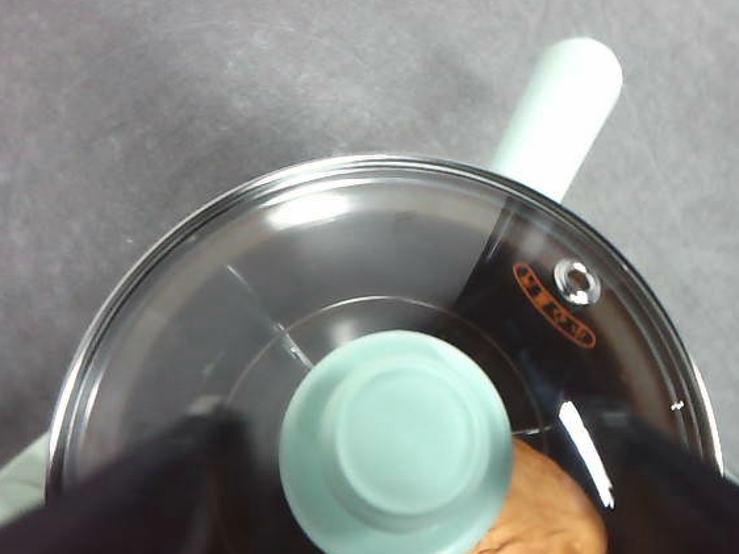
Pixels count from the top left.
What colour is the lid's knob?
Pale mint green
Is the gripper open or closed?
The gripper looks open, with its dark, blurry fingers apart on either side of the view.
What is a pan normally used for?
Cooking food
How far do the arm's fingertips sit from the knob near (396, 450), in metres? Return JSON.
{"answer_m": 0.020}
